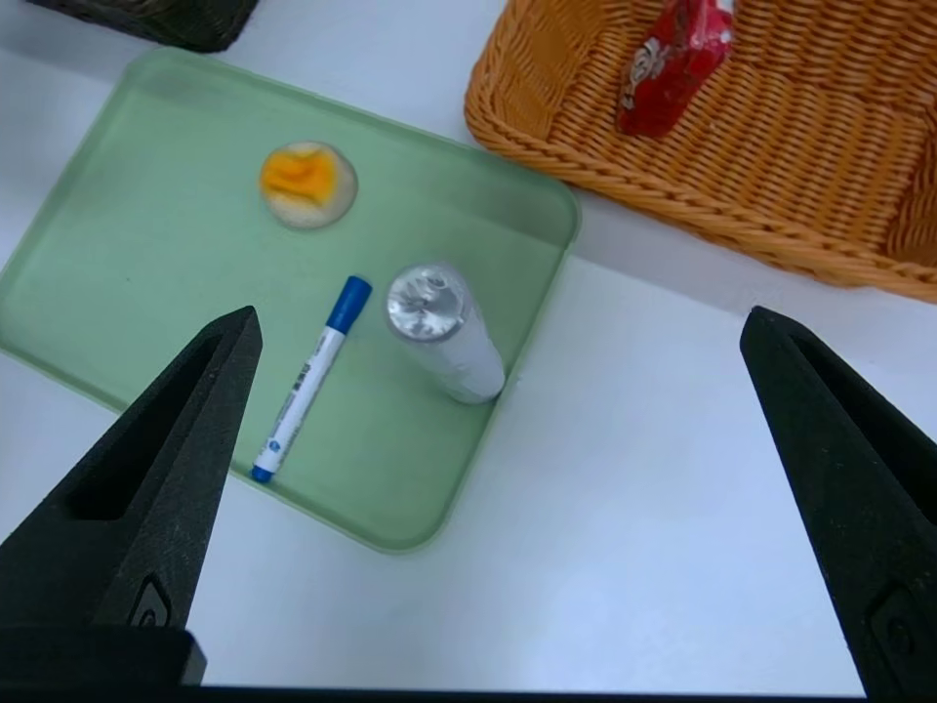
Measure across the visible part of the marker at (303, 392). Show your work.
Real size: about 14.7 cm
Edges: (258, 482), (362, 279)
Apparent size = sqrt((362 - 258)^2 + (482 - 279)^2) = 228 px
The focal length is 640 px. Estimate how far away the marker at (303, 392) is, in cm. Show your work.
Distance from the camera = focal length * real size / apparent size = 640 * 14.7 / 228 = 41.3 cm
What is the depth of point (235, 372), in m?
0.103
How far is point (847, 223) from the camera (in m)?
0.391
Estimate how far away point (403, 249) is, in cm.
44.0
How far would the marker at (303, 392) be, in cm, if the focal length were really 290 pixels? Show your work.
Distance from the camera = focal length * real size / apparent size = 290 * 14.7 / 228 = 18.7 cm
